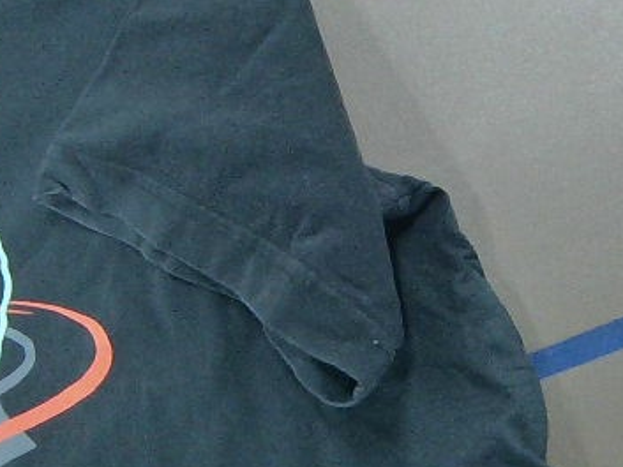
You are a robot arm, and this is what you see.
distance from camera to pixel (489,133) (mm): 301
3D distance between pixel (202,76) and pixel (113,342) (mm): 117
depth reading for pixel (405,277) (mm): 301
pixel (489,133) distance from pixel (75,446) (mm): 213
